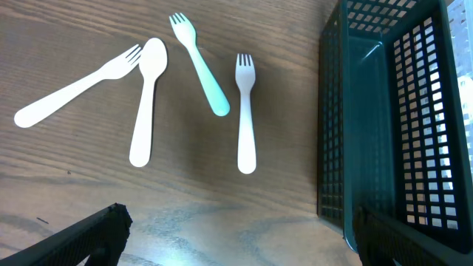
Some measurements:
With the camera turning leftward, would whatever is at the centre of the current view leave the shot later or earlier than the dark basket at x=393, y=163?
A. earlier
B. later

B. later

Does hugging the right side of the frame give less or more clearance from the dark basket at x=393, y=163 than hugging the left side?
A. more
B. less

B. less

